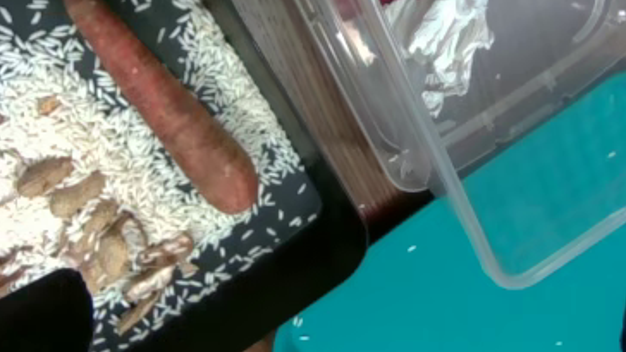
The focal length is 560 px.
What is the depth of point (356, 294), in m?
0.339
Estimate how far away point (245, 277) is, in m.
0.304
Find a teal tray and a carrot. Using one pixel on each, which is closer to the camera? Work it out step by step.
Teal tray: at (420, 339), depth: about 37.5 cm
Carrot: at (203, 146), depth: about 24.4 cm
Compare the depths: 24.4 < 37.5
Closer: carrot
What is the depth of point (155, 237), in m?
0.271
